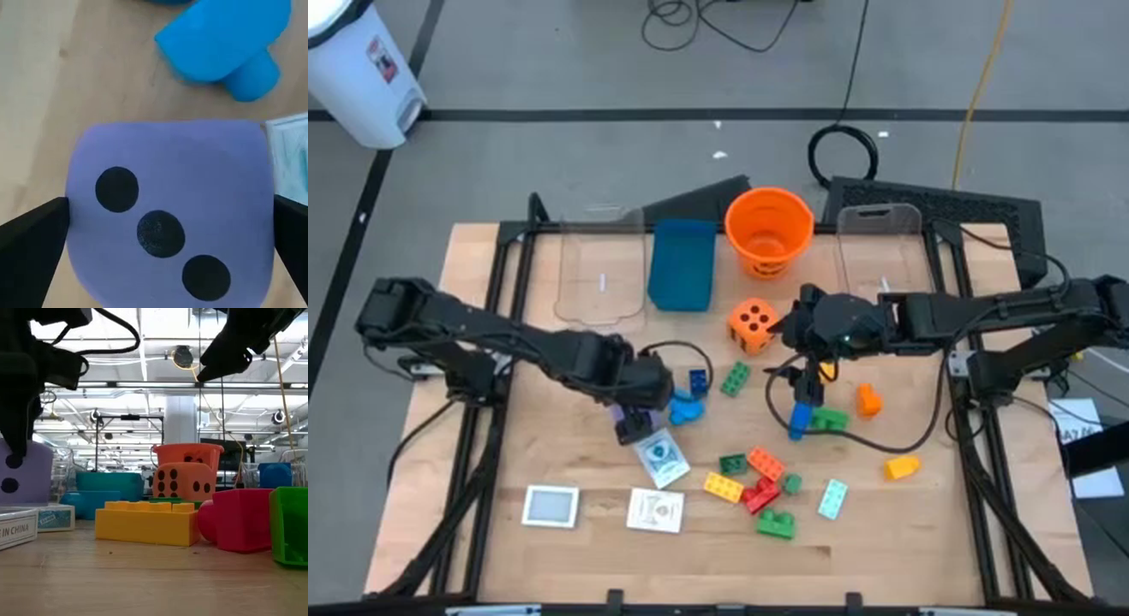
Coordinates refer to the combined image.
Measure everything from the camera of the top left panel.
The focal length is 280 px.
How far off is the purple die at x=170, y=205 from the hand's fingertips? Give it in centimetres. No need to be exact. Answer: 1 cm
